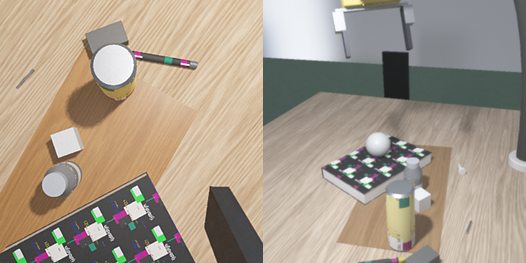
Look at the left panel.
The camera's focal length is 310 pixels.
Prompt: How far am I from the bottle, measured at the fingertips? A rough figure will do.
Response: It's 0.27 m.

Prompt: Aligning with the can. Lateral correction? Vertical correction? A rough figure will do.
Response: 0.01 m to the right and 0.01 m up should do it.

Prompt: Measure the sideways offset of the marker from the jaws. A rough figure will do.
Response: Probably 0.08 m to the right.

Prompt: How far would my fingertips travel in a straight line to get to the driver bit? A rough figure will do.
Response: About 0.39 m from the driver bit.

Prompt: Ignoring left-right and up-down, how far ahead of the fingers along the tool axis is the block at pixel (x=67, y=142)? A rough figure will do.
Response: That'd be 0.30 m.

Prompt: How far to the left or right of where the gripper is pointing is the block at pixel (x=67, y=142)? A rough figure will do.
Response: My estimate is 0.06 m to the left.

